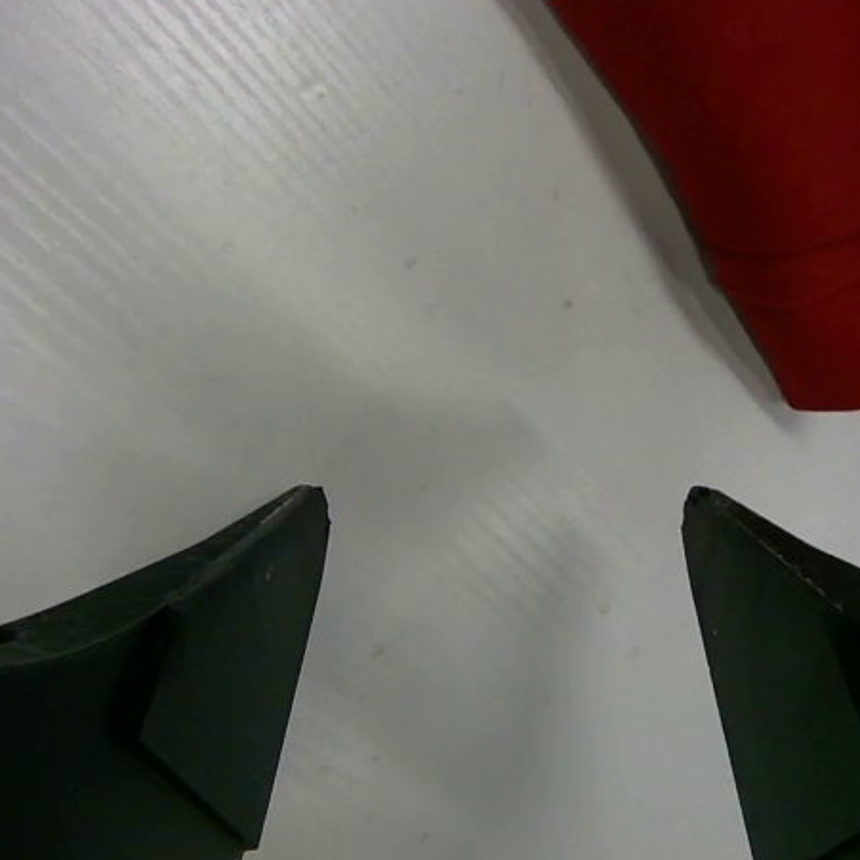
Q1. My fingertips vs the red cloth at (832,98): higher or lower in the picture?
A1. lower

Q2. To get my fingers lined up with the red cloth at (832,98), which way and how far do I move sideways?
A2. right 6.9 cm

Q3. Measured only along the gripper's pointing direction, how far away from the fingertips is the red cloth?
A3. 6.9 cm

